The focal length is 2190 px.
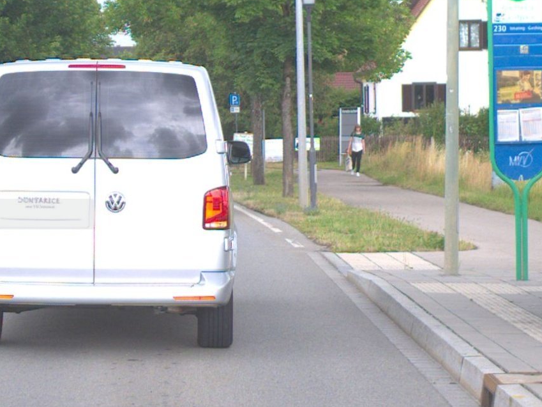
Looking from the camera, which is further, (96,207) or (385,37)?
(385,37)

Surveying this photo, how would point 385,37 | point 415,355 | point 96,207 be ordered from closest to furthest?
1. point 96,207
2. point 415,355
3. point 385,37

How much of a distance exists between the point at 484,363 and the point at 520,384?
111 centimetres

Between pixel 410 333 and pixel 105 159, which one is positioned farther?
pixel 410 333

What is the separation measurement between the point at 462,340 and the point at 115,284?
7.57 ft

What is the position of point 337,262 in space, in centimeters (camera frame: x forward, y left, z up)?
(2478, -75, -67)

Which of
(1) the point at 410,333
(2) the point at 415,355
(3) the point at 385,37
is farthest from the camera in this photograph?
(3) the point at 385,37

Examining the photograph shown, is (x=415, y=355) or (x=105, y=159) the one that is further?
(x=415, y=355)

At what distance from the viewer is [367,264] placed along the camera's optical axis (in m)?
24.0

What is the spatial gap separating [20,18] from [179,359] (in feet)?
182

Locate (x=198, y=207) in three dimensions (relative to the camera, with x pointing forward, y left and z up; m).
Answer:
(13.96, 0.46, -0.02)

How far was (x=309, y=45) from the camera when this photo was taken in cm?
4503

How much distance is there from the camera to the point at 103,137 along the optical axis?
13967mm

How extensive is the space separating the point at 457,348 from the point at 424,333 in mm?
2121

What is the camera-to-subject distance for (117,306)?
1383 cm

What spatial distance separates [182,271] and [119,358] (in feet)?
2.73

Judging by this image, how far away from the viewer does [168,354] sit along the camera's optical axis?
14.7 metres

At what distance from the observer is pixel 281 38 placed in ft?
149

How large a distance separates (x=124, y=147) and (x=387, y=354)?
244 centimetres

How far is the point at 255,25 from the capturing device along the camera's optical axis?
153 feet

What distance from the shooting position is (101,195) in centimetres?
1392

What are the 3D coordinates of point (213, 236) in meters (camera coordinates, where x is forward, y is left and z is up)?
(14.01, 0.37, -0.21)

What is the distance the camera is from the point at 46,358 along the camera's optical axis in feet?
46.8
